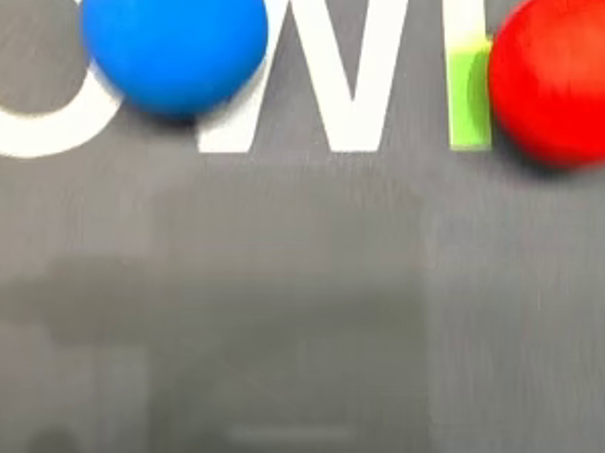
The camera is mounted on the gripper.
I'm wondering how far the point at (x=181, y=273) is from the point at (x=9, y=413).
(A) 23 mm
(B) 42 mm
B
Depth estimate for the point at (x=528, y=234), please.
(A) 75 mm
(B) 39 mm
(C) 146 mm
C
How far does the point at (x=441, y=328) sit from the point at (x=528, y=234)?
(A) 27 mm
(B) 48 mm
A
Need depth of the point at (x=181, y=273) from the camera.
(A) 83 mm
(B) 143 mm
B
Depth reading at the point at (x=169, y=269)?
(A) 143 mm
(B) 202 mm
A
I want to know how far the point at (x=169, y=269) is from the point at (x=226, y=433).
(A) 34 mm
(B) 15 mm
(C) 22 mm
A
